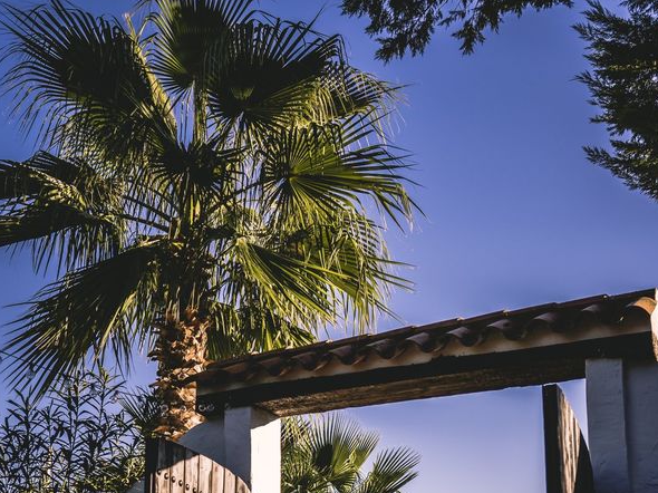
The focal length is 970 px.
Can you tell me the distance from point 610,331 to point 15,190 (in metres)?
5.64

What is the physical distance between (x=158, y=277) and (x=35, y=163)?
185 centimetres

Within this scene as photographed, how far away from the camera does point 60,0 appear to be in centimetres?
903

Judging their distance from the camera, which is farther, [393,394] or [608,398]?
[393,394]

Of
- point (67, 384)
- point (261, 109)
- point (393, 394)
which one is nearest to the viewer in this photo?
point (393, 394)

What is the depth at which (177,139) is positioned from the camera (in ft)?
29.3

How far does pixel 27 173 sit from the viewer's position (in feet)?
30.9

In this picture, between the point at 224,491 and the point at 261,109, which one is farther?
the point at 261,109

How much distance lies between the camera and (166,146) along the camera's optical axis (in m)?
8.72

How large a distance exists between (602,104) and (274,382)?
12.5ft

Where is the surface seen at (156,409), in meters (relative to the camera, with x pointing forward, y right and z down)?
(8.22, -1.46, 1.39)

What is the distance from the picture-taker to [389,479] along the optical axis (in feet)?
37.4

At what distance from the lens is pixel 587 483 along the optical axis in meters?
5.20

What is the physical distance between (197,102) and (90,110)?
3.32 ft

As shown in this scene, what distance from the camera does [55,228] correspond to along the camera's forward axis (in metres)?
9.29

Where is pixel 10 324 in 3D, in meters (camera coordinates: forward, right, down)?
(8.94, -2.93, 0.71)

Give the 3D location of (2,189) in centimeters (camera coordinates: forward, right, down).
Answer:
(968, -325, -57)

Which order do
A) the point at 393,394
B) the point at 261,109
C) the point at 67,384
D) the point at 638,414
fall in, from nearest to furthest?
1. the point at 638,414
2. the point at 393,394
3. the point at 67,384
4. the point at 261,109

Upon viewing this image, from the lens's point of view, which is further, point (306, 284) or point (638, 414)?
point (306, 284)

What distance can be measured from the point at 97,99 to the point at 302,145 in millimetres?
2009

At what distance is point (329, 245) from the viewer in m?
9.34

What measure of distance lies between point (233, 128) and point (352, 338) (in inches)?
135

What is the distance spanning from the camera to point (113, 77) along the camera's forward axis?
9154 mm
